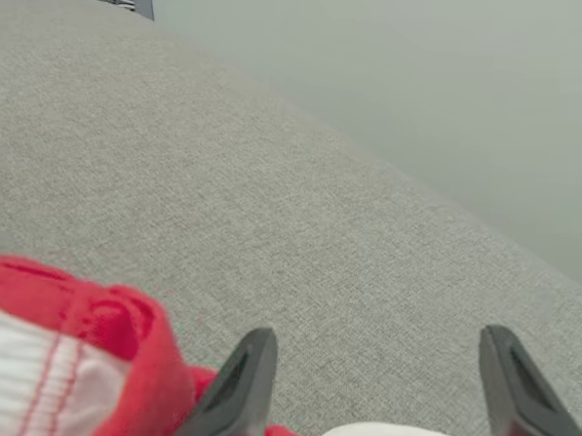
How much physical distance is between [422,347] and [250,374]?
12.8cm

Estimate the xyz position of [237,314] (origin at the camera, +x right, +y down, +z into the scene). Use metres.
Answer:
(-0.021, 0.039, 0.206)

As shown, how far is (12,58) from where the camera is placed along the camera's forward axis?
0.376 metres

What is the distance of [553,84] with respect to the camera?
48.0 cm

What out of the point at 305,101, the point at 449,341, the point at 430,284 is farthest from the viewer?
the point at 305,101

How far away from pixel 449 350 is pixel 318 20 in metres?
0.581

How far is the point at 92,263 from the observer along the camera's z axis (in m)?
0.223

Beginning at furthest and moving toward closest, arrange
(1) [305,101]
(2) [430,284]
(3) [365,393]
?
(1) [305,101]
(2) [430,284]
(3) [365,393]

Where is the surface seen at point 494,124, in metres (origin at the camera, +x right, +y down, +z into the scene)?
(0.220, -0.102, 0.542)

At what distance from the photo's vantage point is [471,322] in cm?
21.6

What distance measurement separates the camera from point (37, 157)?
0.282 metres

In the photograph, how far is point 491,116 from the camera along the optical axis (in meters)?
0.543

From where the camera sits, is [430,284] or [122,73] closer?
[430,284]

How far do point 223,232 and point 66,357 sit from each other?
169 mm

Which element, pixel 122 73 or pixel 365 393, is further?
pixel 122 73

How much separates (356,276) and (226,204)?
0.255 ft

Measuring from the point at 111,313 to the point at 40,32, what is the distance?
40.2 cm

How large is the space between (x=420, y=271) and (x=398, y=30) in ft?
1.432

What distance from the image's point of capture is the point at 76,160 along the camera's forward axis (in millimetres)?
284

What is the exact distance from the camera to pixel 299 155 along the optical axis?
1.054 feet

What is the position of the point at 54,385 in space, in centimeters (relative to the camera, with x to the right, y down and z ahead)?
(-3.4, 2.4, 7.6)

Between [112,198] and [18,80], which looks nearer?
[112,198]

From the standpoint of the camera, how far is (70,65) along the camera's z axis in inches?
14.98
